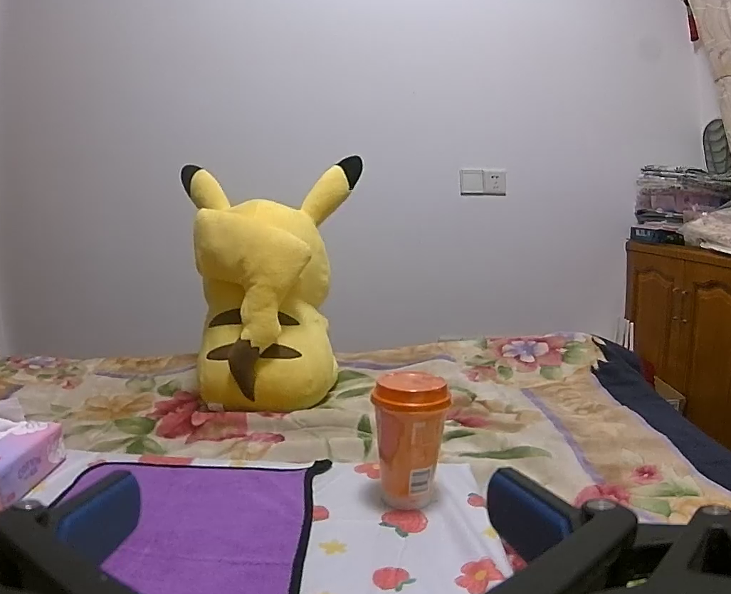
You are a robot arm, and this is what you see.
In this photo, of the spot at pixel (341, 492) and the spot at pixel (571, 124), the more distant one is the spot at pixel (571, 124).
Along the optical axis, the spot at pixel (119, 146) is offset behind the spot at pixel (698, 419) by 0.4 m.
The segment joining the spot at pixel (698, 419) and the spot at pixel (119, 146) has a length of 2.2 m.
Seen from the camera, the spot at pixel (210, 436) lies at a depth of 0.7 m.
